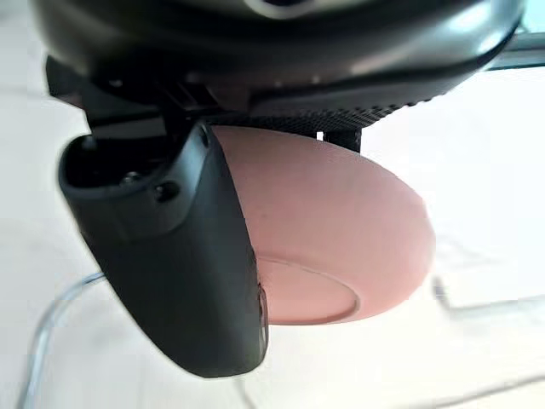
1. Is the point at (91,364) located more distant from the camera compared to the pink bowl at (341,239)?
Yes.
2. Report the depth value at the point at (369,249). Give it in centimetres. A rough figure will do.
About 10 cm.
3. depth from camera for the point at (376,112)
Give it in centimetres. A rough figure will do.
About 7 cm.
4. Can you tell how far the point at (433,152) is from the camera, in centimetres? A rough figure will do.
About 69 cm.
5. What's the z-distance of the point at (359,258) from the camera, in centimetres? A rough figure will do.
About 10 cm.
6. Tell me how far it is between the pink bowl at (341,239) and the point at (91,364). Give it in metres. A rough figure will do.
About 0.54 m.
